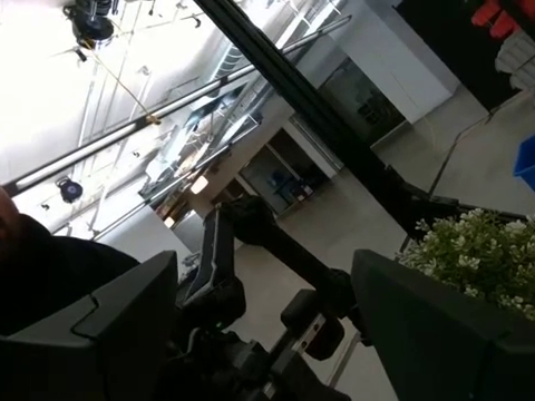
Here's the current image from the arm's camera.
Robot, how far are your fingertips from the plant @ (495, 262)? Report lengths in centimeters.
37.9 centimetres.
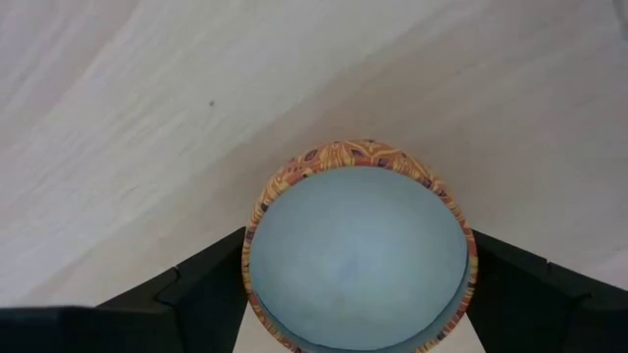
Robot, how far are your fingertips from the round patterned candle tin @ (358, 256)? Report lengths in centimeters.
3.0 centimetres.
